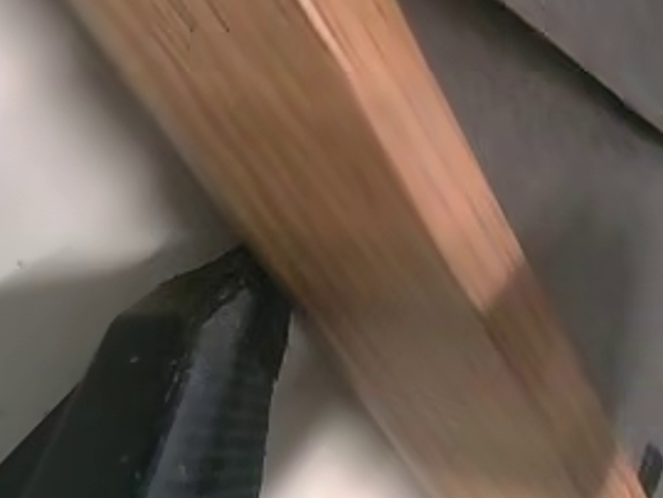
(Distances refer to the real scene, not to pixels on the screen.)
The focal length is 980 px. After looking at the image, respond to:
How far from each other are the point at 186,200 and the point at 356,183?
25mm

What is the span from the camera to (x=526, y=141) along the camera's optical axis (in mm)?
92

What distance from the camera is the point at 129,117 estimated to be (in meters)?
0.092

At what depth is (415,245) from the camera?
3.13 inches

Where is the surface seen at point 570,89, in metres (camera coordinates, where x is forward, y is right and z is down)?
(0.102, 0.026, -0.017)

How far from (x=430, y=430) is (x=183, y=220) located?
3.2 centimetres

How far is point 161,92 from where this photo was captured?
8.2 cm

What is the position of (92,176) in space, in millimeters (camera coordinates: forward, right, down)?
(90, -21, -7)

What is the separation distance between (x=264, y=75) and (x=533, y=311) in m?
0.032

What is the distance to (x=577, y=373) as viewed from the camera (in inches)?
3.64

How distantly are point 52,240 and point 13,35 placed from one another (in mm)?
18

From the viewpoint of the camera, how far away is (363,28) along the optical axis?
0.232 feet

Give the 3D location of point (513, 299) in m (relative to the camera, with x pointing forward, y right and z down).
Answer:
(0.084, 0.016, 0.004)

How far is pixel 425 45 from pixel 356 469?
0.057m

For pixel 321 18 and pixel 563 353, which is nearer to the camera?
pixel 321 18

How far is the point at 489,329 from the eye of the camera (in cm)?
8.2

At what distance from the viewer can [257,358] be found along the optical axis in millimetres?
92

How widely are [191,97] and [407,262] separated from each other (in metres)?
0.022

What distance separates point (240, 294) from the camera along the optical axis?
0.090m
